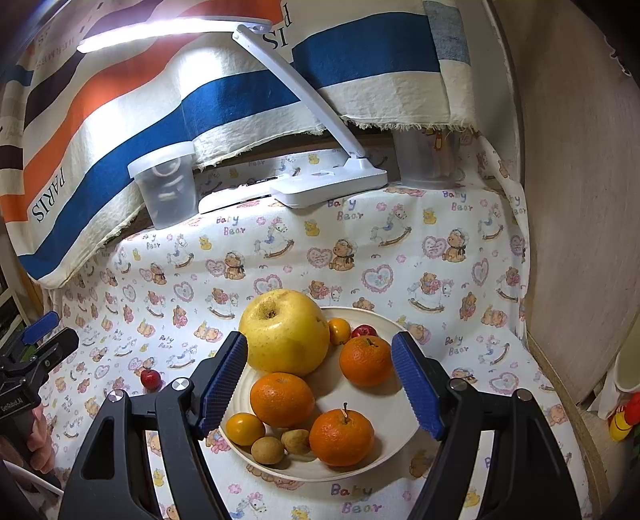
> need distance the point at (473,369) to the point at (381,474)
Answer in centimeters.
15.8
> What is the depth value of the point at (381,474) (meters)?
0.129
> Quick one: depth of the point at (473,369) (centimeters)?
21.8
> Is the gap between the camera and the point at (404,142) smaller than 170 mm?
Nope.
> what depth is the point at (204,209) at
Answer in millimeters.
303
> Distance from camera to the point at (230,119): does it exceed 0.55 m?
Nope.
